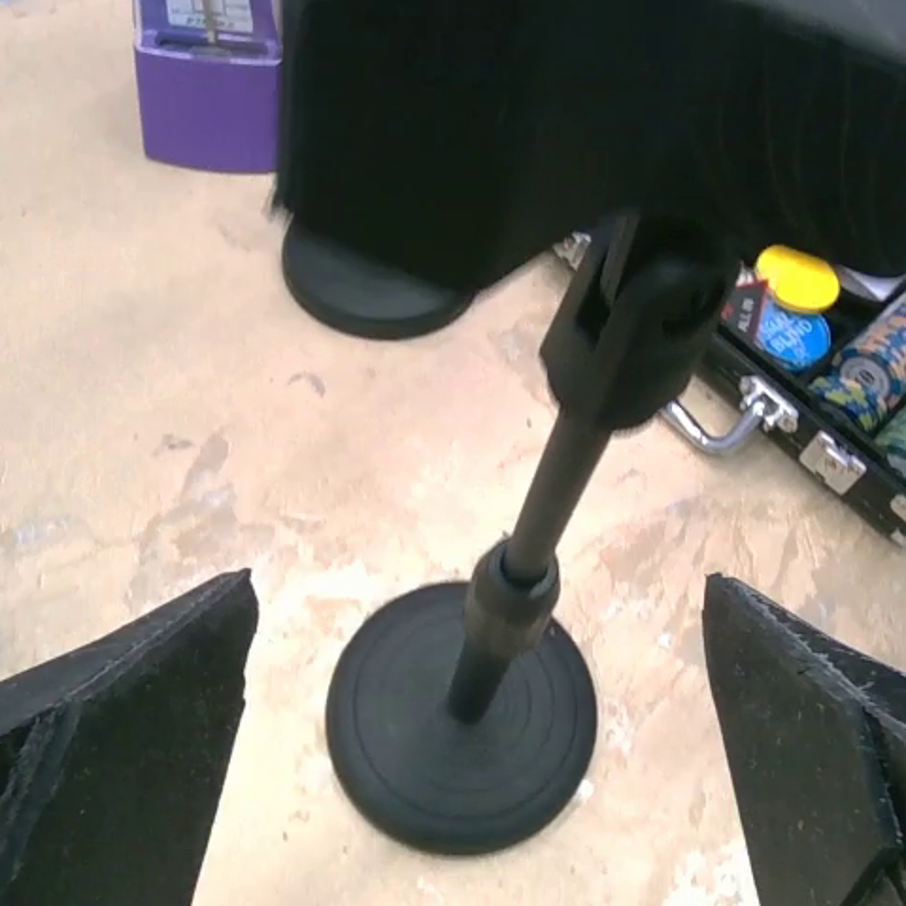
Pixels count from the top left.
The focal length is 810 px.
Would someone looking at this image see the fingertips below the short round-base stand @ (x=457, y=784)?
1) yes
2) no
2)
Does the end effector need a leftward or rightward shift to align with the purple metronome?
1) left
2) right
1)
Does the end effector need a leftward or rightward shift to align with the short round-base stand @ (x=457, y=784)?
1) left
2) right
1)
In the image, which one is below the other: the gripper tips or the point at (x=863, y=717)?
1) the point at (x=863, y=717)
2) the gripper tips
1)
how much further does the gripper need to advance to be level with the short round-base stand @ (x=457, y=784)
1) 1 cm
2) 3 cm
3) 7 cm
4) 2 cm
2)
